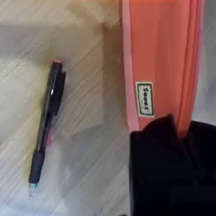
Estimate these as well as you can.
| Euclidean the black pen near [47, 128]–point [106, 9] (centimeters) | 14.3 |
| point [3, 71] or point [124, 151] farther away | point [124, 151] |
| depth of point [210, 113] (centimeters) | 29.7 |
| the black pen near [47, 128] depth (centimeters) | 23.2 |
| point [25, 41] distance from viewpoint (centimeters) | 22.4 |
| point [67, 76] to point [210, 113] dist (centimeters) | 20.0 |
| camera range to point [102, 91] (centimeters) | 25.1 |
